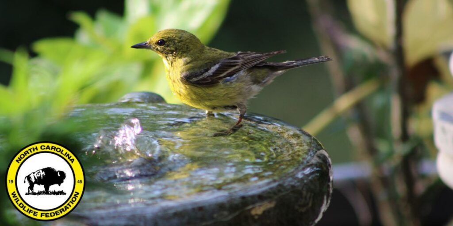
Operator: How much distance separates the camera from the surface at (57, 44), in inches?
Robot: That's 25.3 inches.
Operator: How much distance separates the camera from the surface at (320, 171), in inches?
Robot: That's 16.0 inches.
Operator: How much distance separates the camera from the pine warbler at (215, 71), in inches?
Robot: That's 22.4 inches.
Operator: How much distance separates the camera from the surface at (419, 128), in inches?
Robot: That's 26.4 inches.
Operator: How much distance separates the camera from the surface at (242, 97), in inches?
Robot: That's 21.9 inches.
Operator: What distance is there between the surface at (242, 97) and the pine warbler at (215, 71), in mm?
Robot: About 27 millimeters apart.
